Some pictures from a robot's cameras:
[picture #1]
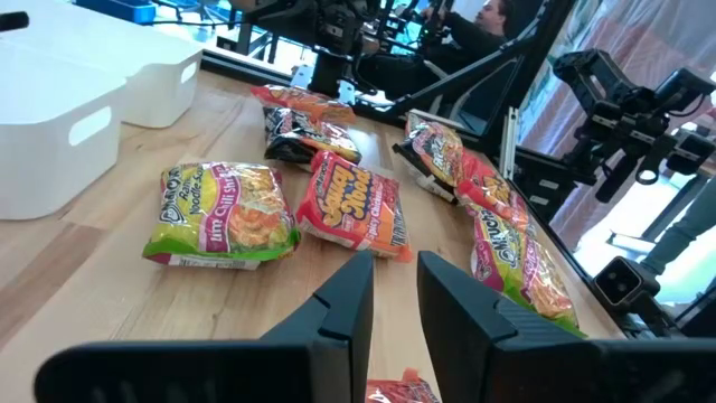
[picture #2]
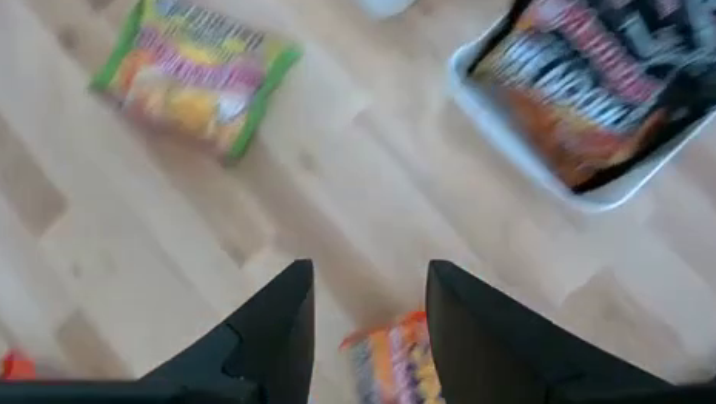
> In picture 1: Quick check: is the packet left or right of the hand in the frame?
left
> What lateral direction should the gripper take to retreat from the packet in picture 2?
right
